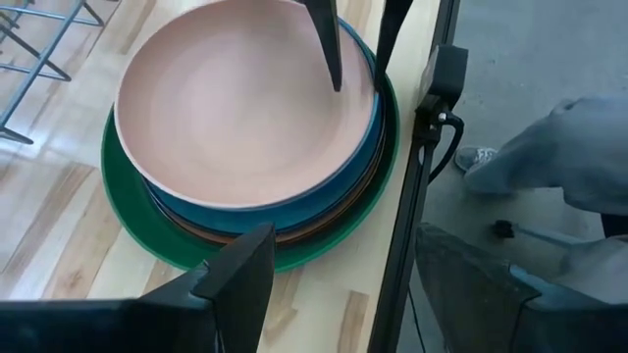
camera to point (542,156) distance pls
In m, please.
Point (542,156) sits about 0.676 meters away.
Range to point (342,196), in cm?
23.7 centimeters or so.
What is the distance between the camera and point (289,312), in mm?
About 248 millimeters from the camera.
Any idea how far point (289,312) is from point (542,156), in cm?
It's about 67.9 centimeters.
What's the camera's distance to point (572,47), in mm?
I'd say 1239 millimeters.
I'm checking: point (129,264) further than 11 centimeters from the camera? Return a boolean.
True
